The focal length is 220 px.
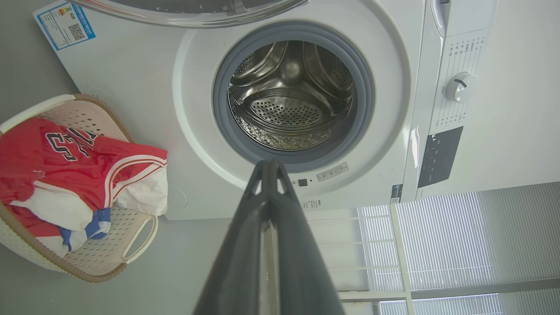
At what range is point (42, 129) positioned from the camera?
37.0 cm

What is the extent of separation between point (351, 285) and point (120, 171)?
6.795ft

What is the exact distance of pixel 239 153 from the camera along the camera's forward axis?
21.36 inches

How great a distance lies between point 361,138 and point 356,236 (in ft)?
5.74

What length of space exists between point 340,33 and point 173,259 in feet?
2.74

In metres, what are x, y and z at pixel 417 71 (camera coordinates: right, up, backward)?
(0.257, 0.149, -0.385)

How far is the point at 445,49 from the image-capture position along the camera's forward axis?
1.194 feet

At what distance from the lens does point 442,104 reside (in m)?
0.43

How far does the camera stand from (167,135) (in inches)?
19.92

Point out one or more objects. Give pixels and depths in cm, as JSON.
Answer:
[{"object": "dial", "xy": [460, 86], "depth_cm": 39.7}]

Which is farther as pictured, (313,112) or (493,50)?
(313,112)

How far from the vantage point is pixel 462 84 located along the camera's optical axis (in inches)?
15.65

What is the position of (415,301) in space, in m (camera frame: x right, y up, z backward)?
(1.142, -1.232, -1.702)

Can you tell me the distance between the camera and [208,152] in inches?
21.45

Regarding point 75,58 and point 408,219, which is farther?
point 408,219

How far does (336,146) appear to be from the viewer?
513 millimetres

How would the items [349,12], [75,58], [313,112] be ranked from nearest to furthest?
[349,12] < [75,58] < [313,112]

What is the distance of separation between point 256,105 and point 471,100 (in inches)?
26.43
